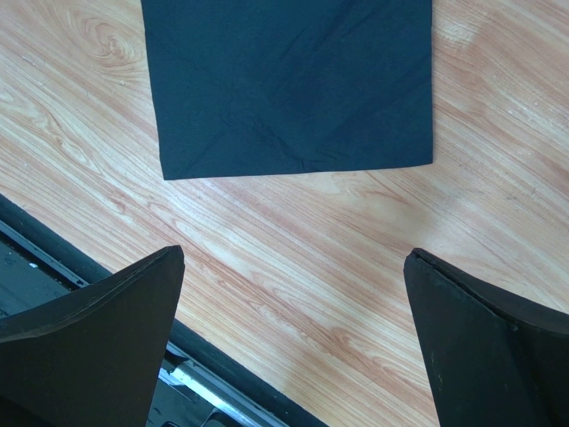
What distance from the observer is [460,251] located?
0.262m

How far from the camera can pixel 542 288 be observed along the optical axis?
25.4 centimetres

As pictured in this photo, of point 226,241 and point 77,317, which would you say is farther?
point 226,241

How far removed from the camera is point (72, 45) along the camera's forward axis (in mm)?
296

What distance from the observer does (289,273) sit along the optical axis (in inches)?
11.57

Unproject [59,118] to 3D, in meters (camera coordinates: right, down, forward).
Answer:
(-0.183, -0.077, 0.312)

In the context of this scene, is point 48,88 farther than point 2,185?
No

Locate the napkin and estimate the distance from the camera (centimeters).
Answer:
(288, 80), 26.3 centimeters

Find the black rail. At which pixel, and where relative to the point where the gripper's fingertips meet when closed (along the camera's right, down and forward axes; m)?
[26,240], offset (-0.237, 0.008, 0.200)

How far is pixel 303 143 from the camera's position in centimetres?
27.0

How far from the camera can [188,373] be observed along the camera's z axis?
334 millimetres

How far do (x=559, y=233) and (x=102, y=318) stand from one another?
27.2 cm

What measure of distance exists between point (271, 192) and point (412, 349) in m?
0.158

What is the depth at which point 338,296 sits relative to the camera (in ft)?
0.948

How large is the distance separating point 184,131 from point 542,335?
10.49 inches

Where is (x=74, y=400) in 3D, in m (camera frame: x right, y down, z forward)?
(-0.044, 0.039, 0.080)

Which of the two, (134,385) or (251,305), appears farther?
(251,305)

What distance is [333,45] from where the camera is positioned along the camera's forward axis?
0.827 ft

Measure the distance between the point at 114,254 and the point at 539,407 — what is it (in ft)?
1.055
